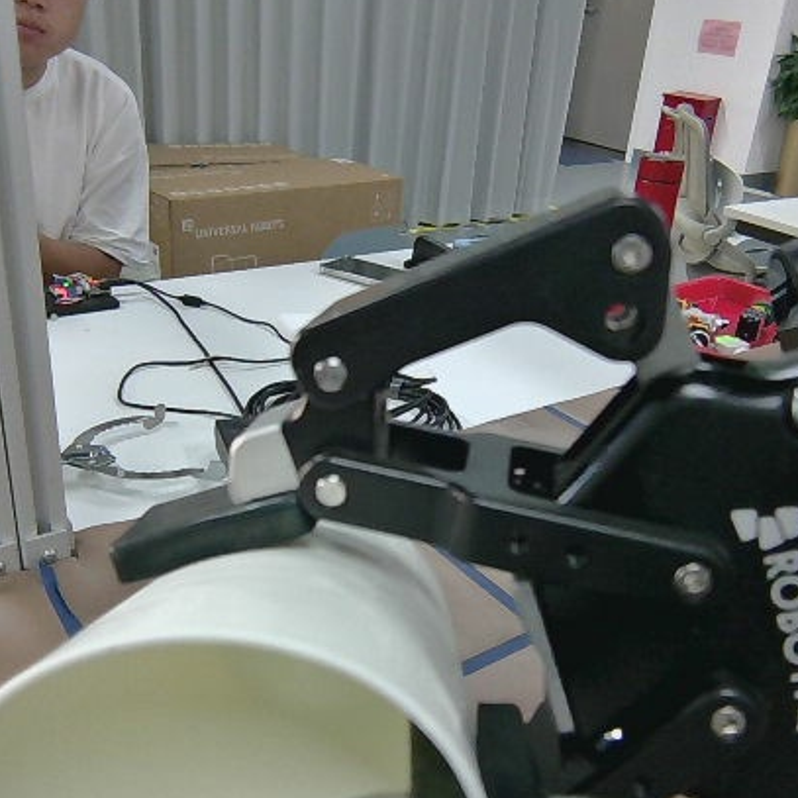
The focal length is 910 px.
(1) Left/right offset of the cup seen at (249, 693) with respect to the end effector?
Solution: 4.7 cm left
(2) how far ahead along the gripper direction is the cup seen at (249, 693)
Solution: 3.7 cm
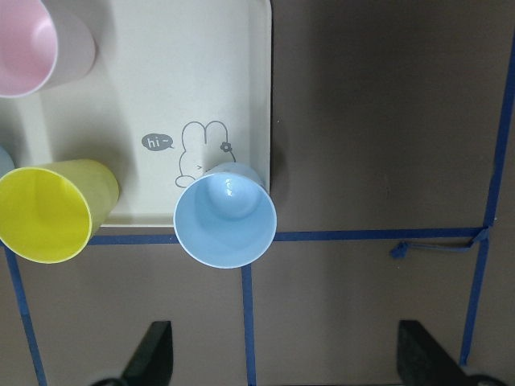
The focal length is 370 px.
(3) Left/right offset of the blue cup seen at (6, 161) with respect to the end effector?
Solution: 24.2 cm left
(4) how far ahead along the gripper direction is the blue cup seen at (6, 161)
Solution: 18.1 cm
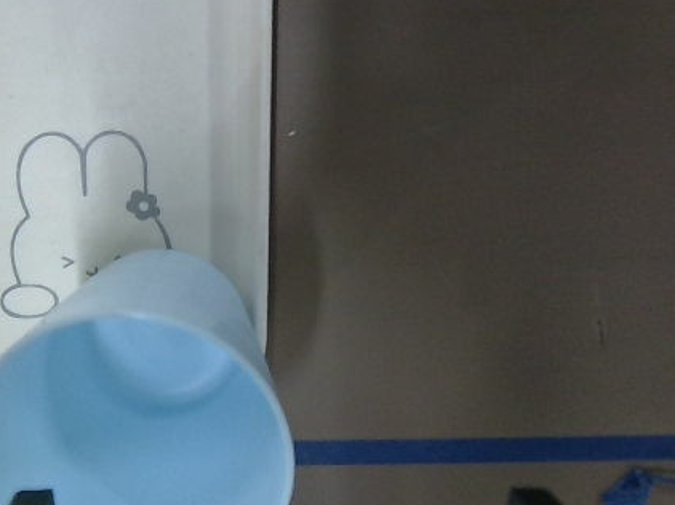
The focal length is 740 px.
(5) Left/right offset of the cup seen at (133, 403) with respect to the end effector?
Solution: 4.6 cm left
(6) how far ahead along the gripper direction is the cup seen at (133, 403)
Solution: 8.9 cm
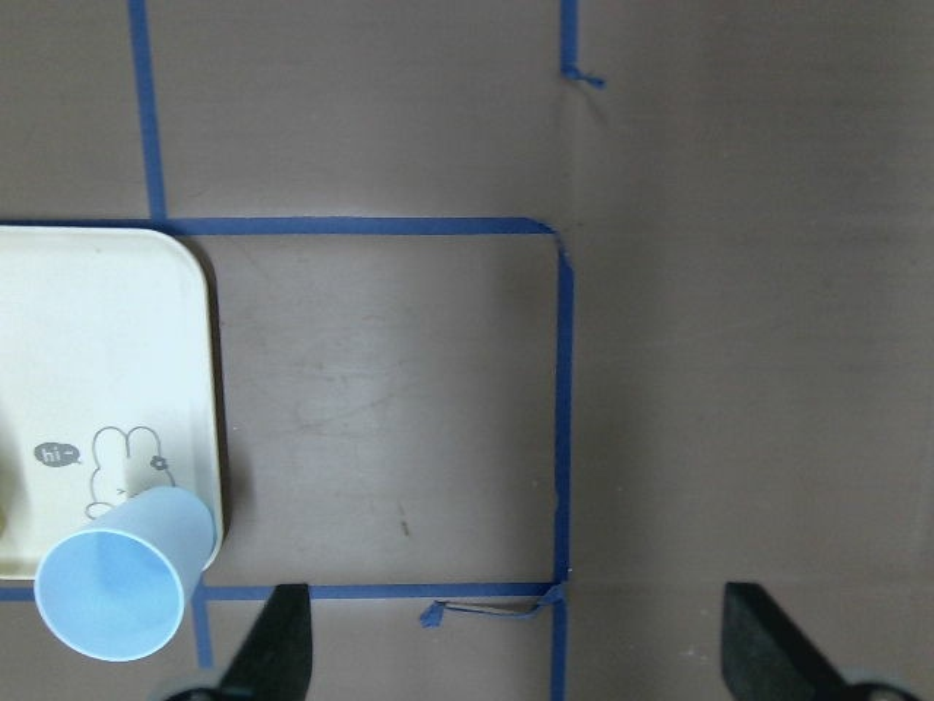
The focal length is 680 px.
(7) Left/right offset of the cup seen at (114, 583) with respect to the end effector?
Solution: 22.8 cm left
(8) how far ahead along the gripper direction is the cup seen at (114, 583)
Solution: 23.2 cm
